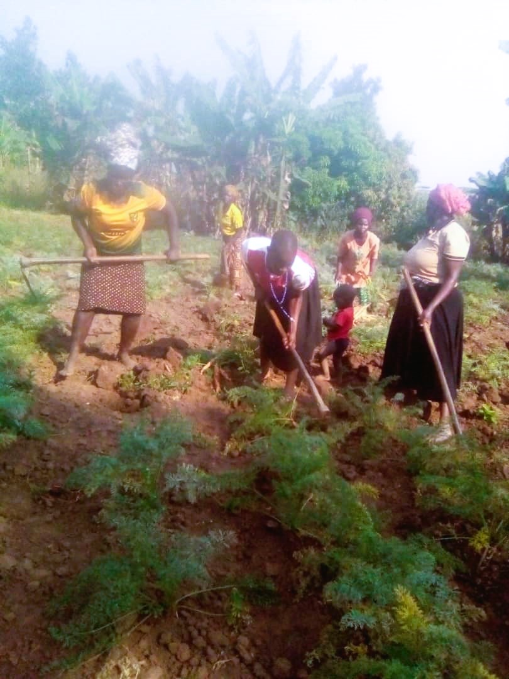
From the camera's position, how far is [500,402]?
489 cm

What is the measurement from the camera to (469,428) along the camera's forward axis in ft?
13.9

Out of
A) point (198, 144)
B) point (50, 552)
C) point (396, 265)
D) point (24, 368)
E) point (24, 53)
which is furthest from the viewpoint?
point (24, 53)

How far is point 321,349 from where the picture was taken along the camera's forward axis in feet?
17.6

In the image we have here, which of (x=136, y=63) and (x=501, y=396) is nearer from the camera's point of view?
(x=501, y=396)

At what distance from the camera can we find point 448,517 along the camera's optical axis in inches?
117

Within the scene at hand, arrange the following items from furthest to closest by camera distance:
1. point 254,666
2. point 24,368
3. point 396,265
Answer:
1. point 396,265
2. point 24,368
3. point 254,666

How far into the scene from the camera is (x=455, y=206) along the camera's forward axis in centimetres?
377

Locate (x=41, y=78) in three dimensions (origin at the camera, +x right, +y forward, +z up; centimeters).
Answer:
(-686, 1809, 840)

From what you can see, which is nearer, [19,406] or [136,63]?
[19,406]

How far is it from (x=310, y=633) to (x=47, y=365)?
10.4ft

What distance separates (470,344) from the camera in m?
6.21

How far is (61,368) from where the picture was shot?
14.9ft

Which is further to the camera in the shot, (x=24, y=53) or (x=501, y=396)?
(x=24, y=53)

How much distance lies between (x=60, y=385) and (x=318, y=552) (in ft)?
8.39

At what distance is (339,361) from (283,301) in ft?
3.84

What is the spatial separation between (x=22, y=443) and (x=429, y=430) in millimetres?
2369

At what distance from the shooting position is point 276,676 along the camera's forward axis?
81.5 inches

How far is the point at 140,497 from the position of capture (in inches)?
109

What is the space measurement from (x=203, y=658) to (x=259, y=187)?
14.3 m

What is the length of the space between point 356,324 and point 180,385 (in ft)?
9.15

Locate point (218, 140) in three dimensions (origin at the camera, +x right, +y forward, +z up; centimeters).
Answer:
(-99, 1571, 557)

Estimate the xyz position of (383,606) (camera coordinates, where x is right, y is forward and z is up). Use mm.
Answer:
(465, 2029, -964)
